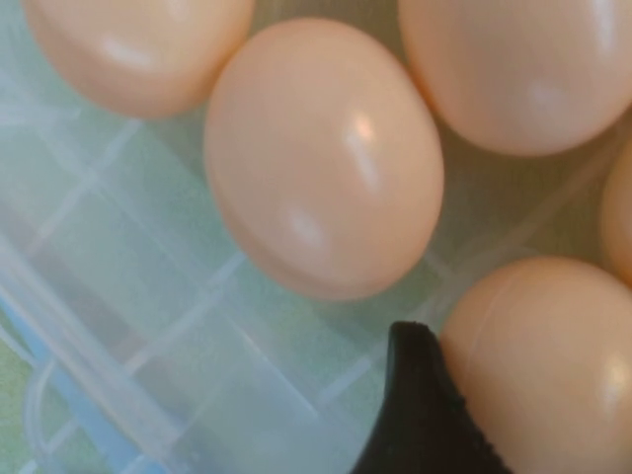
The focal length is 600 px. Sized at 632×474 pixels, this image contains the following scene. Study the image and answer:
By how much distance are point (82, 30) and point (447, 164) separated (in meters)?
0.082

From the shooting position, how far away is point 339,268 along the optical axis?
0.107m

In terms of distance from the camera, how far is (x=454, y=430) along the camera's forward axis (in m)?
0.074

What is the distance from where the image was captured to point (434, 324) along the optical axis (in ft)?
0.491

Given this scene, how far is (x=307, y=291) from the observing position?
0.377ft

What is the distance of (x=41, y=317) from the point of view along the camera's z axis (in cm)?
17.1

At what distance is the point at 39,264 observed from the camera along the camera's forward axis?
0.169m

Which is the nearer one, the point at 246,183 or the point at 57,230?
the point at 246,183

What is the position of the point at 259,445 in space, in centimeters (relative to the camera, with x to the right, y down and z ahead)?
(-1.7, 5.7, 17.1)

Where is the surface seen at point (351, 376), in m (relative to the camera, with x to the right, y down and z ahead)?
(0.009, 0.036, 0.161)

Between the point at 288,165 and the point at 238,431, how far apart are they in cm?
9.8

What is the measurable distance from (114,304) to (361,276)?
9.3cm

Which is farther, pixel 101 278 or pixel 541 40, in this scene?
pixel 101 278

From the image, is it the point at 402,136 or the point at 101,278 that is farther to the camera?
the point at 101,278

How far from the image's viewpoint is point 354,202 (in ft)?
0.335

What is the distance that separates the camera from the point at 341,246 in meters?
0.105

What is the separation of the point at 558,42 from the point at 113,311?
0.134 m

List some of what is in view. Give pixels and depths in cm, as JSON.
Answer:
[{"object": "egg", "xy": [548, 366], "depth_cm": 9.6}]
